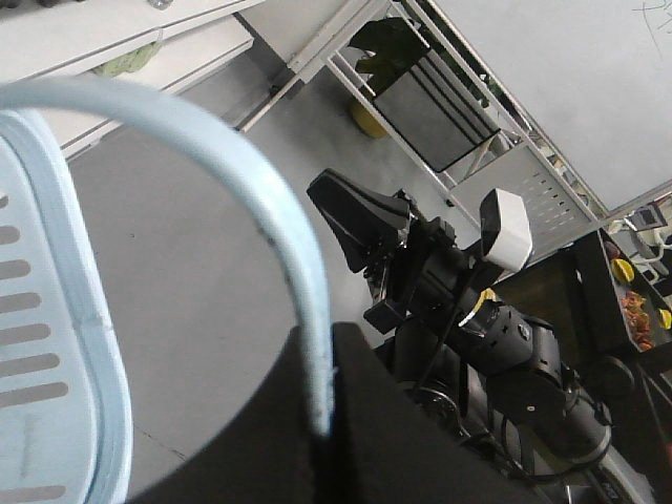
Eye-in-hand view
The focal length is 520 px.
Which is closer to the camera if you compare point (156, 202) and point (355, 248)?
(a) point (355, 248)
(b) point (156, 202)

(a)

So which is further, point (55, 258) or point (114, 150)?
(a) point (114, 150)
(b) point (55, 258)

(a)

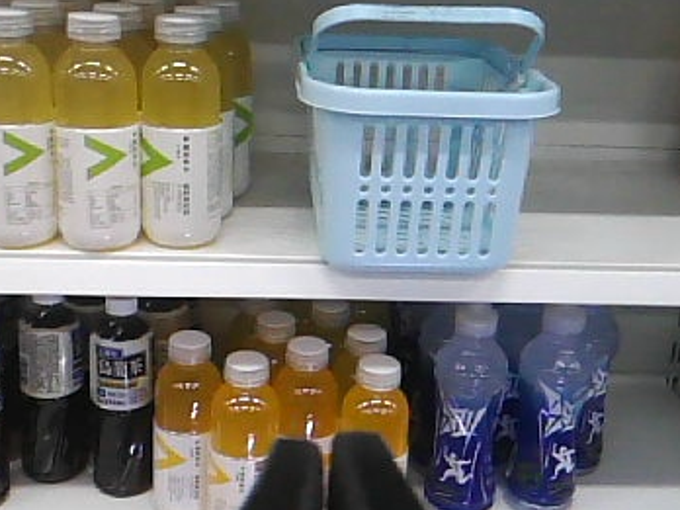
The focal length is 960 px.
So which is further, point (180, 67) or point (245, 196)?
(a) point (180, 67)
(b) point (245, 196)

(b)

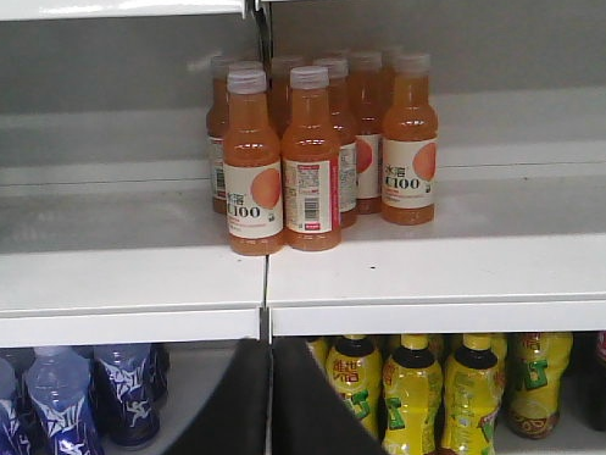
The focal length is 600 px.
So which is further, point (572, 311) or point (176, 64)?
(a) point (572, 311)
(b) point (176, 64)

(b)

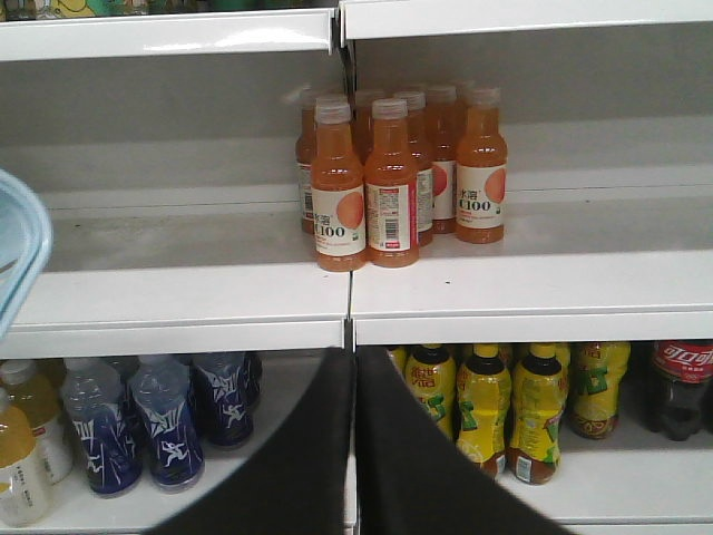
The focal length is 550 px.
So which is further, point (223, 84) or point (137, 28)?
(a) point (223, 84)
(b) point (137, 28)

(a)

